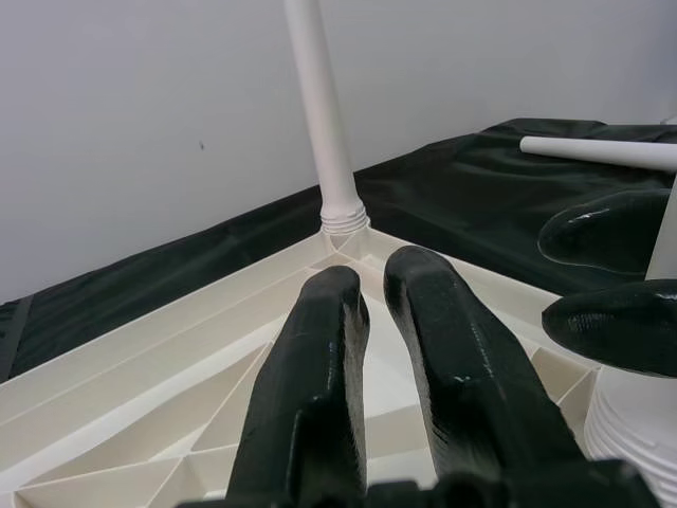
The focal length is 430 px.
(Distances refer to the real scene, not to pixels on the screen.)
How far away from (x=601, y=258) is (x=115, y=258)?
64.5 cm

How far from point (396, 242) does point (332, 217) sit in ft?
0.24

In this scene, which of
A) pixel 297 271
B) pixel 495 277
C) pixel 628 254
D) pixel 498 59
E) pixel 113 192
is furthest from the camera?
pixel 498 59

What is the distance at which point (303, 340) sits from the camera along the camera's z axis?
0.07 meters

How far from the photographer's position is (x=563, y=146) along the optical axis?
2.066ft

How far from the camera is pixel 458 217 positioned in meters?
0.53

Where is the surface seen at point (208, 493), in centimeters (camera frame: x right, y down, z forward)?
(-7.1, 12.9, 23.0)

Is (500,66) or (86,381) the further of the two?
(500,66)

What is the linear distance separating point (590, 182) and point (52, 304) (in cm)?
70.6

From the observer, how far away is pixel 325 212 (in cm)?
44.5

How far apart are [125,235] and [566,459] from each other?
0.67 meters

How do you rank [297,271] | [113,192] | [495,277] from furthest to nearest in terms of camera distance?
1. [113,192]
2. [297,271]
3. [495,277]

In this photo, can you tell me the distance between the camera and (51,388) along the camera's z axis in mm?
319

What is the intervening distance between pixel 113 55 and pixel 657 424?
0.64 meters

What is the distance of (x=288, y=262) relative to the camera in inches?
16.42

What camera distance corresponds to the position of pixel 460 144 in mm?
773

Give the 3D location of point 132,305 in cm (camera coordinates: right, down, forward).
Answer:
(-25.2, 6.3, 51.9)

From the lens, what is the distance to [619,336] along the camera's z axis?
0.11m

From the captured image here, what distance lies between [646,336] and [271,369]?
9.7 cm

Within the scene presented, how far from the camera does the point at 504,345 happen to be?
6.5 cm

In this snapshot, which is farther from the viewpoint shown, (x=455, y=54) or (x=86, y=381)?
(x=455, y=54)

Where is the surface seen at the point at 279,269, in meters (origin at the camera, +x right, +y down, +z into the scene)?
(-0.059, 0.015, 0.410)

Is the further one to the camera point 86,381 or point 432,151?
point 432,151
